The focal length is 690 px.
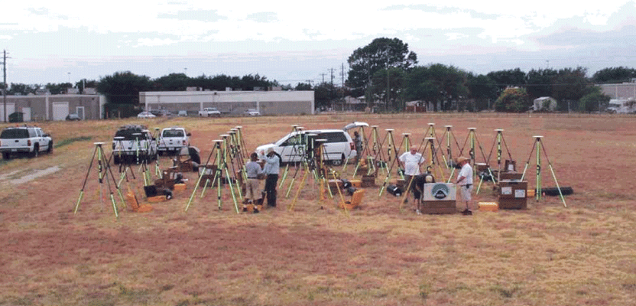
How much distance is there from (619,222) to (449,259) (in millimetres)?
5550

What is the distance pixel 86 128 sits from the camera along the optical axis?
197 ft

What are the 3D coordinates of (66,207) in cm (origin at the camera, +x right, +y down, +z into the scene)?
(-643, 140, 1772)

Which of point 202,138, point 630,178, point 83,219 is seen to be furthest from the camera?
point 202,138

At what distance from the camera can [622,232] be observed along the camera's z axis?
13.9 meters

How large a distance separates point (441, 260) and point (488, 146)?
88.8 feet

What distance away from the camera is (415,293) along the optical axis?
962 centimetres

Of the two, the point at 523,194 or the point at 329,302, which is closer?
the point at 329,302

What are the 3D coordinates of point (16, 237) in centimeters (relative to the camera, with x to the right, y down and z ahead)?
(-599, 168, 1379)

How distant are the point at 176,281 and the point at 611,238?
8.28m

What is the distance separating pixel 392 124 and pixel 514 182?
4582cm

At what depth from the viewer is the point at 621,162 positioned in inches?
1111

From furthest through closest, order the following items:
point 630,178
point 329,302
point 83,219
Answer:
1. point 630,178
2. point 83,219
3. point 329,302

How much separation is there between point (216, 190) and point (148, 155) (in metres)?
7.02

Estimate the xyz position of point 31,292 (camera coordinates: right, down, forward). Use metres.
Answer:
(-4.09, 1.99, 9.91)

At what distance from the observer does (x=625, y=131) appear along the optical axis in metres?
50.6

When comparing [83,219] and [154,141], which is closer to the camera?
[83,219]

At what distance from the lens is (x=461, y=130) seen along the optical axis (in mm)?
53750

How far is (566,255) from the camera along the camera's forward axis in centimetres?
1181

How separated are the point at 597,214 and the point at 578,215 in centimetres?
48

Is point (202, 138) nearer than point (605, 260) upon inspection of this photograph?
No

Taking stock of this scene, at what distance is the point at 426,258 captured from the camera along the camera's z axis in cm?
1172

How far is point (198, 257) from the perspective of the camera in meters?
11.9
